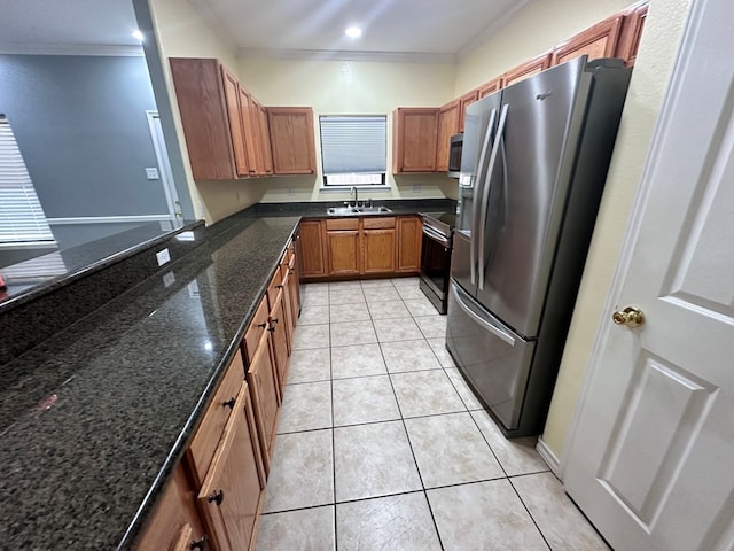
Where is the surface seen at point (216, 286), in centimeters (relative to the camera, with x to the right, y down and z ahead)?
(-69, 5, 137)

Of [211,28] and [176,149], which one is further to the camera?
[211,28]

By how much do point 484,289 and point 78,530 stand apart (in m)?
1.67

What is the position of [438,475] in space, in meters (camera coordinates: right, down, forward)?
(0.34, 0.96, 1.42)

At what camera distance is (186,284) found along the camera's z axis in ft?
4.61

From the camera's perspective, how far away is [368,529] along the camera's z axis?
121 centimetres

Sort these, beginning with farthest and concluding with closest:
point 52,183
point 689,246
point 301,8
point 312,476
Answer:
point 52,183, point 301,8, point 312,476, point 689,246

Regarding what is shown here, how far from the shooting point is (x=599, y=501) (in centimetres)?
117

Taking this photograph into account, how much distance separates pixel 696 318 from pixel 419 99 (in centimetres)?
379

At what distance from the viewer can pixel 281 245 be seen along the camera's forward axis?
6.95 feet

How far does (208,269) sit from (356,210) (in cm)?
248

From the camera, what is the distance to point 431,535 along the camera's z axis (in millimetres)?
1188

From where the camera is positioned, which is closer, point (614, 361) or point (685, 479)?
point (685, 479)

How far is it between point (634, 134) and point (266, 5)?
9.20 ft

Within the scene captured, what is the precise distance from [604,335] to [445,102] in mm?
3674

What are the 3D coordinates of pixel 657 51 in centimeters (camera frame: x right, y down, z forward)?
(90, -70, 92)

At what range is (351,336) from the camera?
2.61 meters

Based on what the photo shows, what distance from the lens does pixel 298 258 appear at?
3287 mm

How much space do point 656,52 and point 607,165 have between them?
0.35 meters

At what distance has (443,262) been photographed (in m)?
2.91

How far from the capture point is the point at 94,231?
346 cm

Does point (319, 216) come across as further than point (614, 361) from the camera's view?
Yes

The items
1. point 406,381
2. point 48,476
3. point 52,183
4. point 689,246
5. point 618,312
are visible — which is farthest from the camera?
point 52,183
